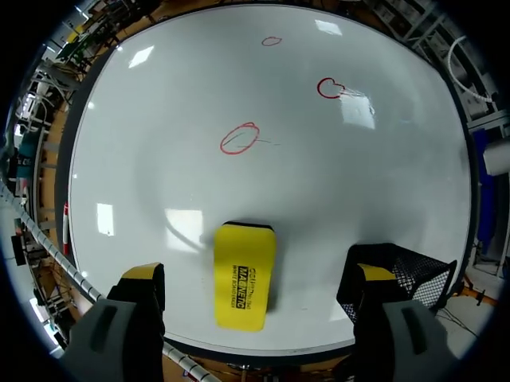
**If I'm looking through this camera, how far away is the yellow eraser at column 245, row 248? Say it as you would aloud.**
thirteen centimetres

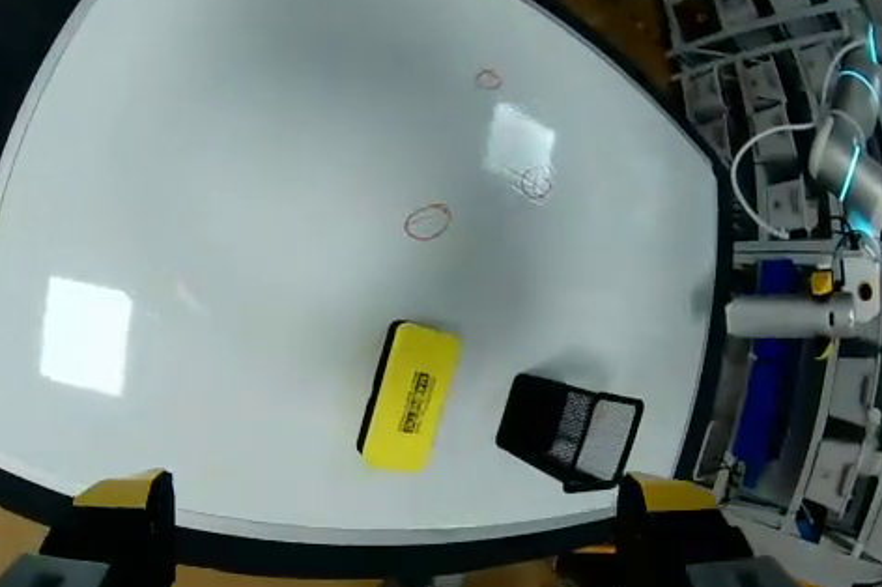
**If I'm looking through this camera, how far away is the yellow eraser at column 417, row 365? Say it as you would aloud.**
twenty-eight centimetres

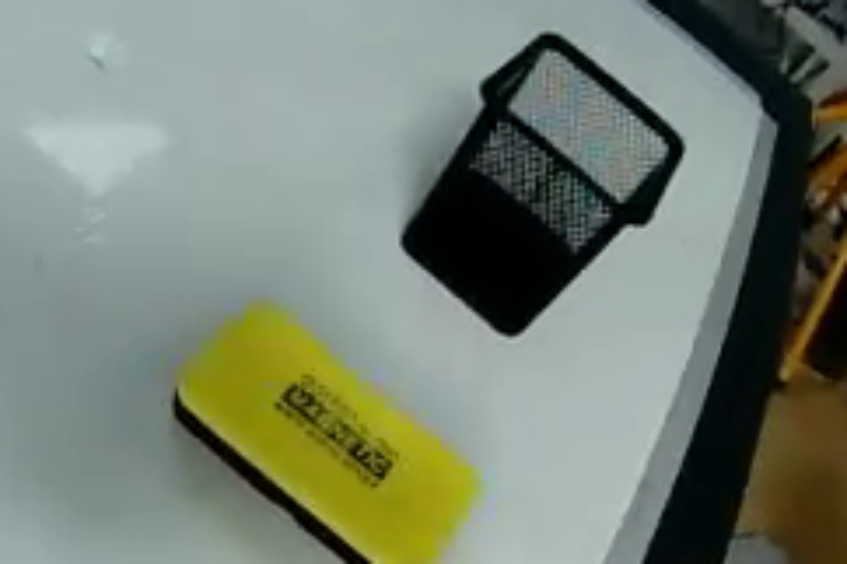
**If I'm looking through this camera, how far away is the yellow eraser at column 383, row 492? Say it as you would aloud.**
twenty-five centimetres

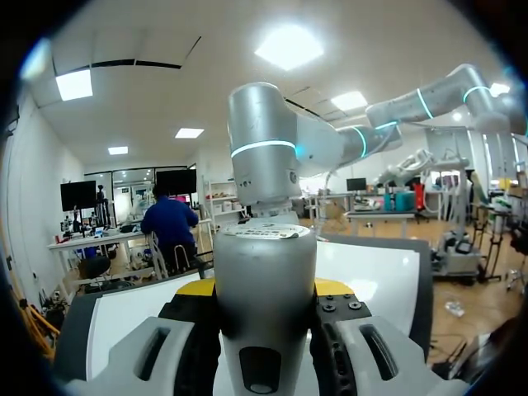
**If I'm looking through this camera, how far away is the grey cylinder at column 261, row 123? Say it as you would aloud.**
twenty-two centimetres

